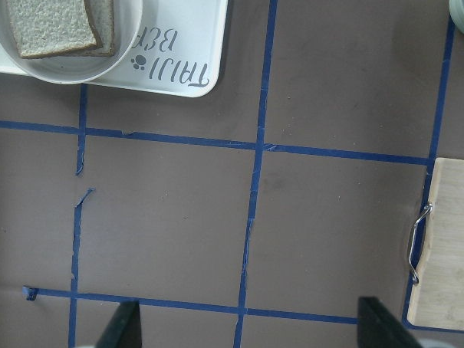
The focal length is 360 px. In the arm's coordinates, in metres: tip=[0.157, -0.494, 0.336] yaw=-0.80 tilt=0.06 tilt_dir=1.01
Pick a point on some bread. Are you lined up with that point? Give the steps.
Bread: at (48, 27)
Where the gripper would land: (233, 206)
Offset right in the image ≈ -0.225 m
Offset up in the image ≈ 0.234 m
Image right, in the arm's axes = (cos(yaw), sin(yaw)) = (cos(-0.80), sin(-0.80)) = (0.697, -0.717)
Image up, in the arm's axes = (-sin(yaw), cos(yaw)) = (0.717, 0.697)
Move = offset right * image right + offset up * image up = -0.225 * (0.697, -0.717) + 0.234 * (0.717, 0.697) = (0.011, 0.324) m
Target = tip + move = (0.157, -0.494) + (0.011, 0.324) = (0.168, -0.170) m
Length of the move = sqrt(0.011^2 + 0.324^2) = 0.324 m
Lined up (within 0.02 m)? 0.324 >= 0.02, so no
